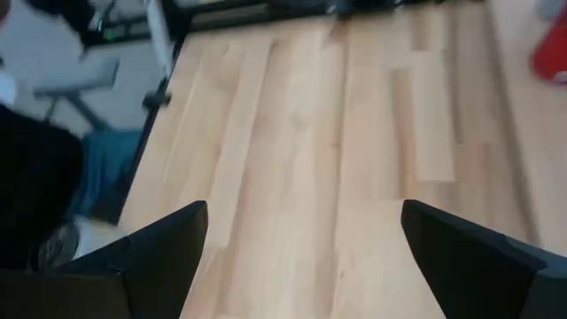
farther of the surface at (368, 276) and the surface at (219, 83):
the surface at (219, 83)
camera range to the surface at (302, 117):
43.2 cm
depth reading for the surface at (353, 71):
44.2 cm
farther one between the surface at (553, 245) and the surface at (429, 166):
the surface at (429, 166)
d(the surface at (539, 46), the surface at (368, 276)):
30.8 cm
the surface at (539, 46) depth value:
30.2 cm
